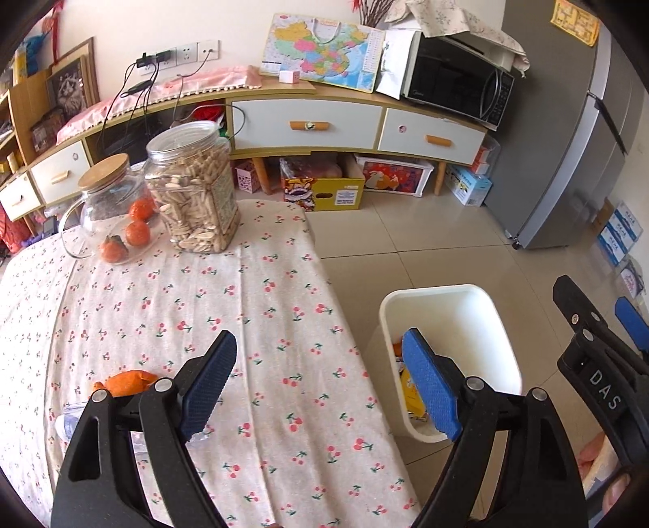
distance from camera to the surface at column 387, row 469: 171 mm.
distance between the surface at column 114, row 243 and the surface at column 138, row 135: 632 mm.
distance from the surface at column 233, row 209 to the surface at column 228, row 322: 155 mm.
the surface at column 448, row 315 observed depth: 428 mm.
